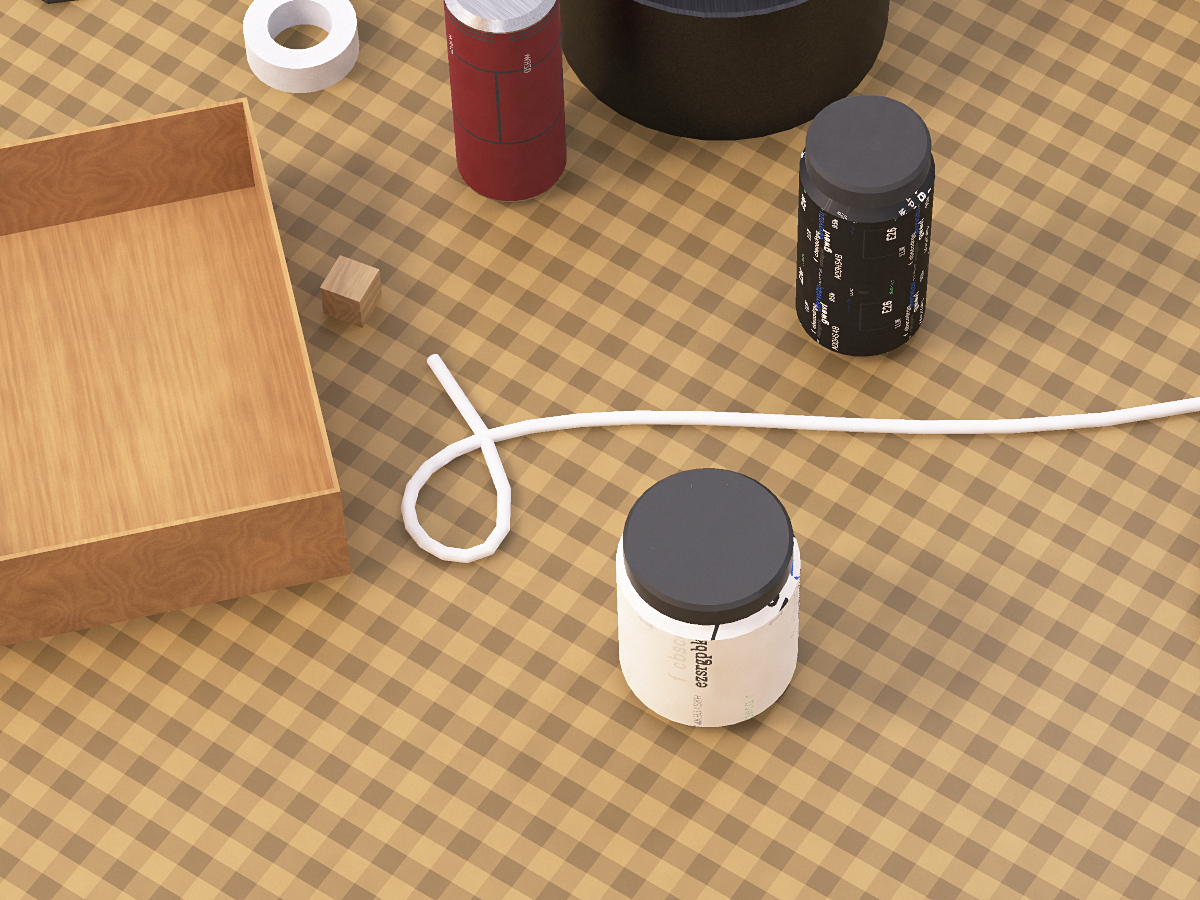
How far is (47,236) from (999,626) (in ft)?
1.624

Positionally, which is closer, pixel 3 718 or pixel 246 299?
pixel 3 718

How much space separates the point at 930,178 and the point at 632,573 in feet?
0.788

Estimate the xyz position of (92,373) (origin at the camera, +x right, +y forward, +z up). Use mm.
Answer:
(-237, 1949, 36)

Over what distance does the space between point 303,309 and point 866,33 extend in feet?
0.993

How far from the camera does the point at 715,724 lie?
1.830m

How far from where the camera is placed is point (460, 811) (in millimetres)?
1817

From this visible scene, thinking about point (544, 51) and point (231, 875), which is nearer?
point (231, 875)

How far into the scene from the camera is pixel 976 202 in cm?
199.8

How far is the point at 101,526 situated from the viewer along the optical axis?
6.238ft

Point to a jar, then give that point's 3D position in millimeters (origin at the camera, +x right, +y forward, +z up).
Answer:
(708,597), at (46, 1760, -62)

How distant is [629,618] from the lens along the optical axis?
1.794m

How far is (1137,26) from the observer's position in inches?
80.98

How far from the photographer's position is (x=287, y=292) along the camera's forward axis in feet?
6.220

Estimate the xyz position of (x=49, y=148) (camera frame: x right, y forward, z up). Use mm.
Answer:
(-257, 1951, 141)

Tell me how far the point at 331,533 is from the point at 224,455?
0.298ft

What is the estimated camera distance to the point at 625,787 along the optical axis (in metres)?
1.822
